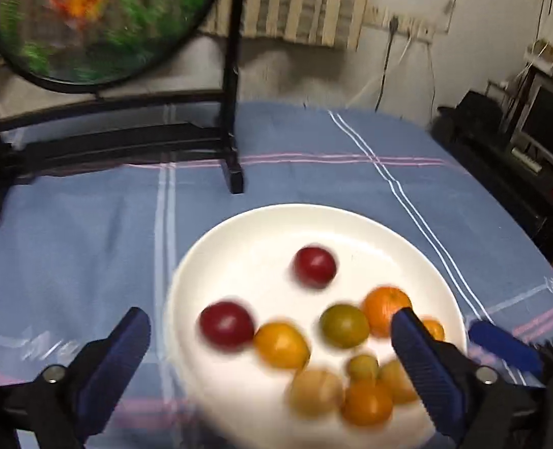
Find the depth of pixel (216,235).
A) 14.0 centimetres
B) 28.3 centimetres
B
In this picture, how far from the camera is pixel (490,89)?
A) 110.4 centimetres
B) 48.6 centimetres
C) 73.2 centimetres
A
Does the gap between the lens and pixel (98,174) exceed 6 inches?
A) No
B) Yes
B
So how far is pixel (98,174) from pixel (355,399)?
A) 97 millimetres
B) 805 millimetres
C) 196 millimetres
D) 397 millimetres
D
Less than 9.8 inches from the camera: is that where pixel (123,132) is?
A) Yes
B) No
B
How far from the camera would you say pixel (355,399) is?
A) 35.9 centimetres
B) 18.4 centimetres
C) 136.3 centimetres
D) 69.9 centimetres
B
